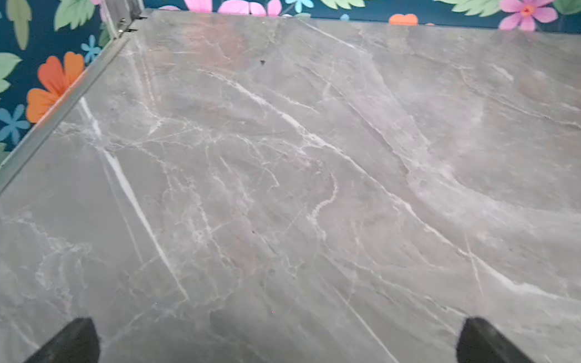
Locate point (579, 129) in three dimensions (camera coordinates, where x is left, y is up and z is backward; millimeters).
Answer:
(-223, 38, -288)

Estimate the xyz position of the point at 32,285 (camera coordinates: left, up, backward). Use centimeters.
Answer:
(14.6, -5.3, -21.8)

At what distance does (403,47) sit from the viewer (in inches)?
14.64

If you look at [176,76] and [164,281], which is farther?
[176,76]

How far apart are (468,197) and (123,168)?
239 mm

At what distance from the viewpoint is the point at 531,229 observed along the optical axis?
23.3 cm

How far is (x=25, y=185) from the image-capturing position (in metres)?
0.266

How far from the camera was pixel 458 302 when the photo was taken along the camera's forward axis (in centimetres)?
20.7

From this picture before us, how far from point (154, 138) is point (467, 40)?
12.86 inches

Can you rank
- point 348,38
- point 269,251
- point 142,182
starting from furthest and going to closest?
1. point 348,38
2. point 142,182
3. point 269,251

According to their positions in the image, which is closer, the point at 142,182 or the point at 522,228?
the point at 522,228

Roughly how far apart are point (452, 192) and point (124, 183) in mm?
224

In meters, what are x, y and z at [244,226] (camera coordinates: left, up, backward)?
(0.029, -0.025, -0.237)

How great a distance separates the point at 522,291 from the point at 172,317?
186 millimetres

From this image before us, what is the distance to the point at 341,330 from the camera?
7.84 inches

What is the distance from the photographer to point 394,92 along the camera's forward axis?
12.73 inches

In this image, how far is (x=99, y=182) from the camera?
10.37 inches

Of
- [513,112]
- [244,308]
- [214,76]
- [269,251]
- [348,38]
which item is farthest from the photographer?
[348,38]

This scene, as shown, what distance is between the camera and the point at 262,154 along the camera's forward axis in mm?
276

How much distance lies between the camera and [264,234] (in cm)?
23.3

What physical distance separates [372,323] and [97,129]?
0.247 meters

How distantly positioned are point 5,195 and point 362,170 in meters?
0.252

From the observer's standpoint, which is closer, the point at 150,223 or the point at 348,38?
the point at 150,223
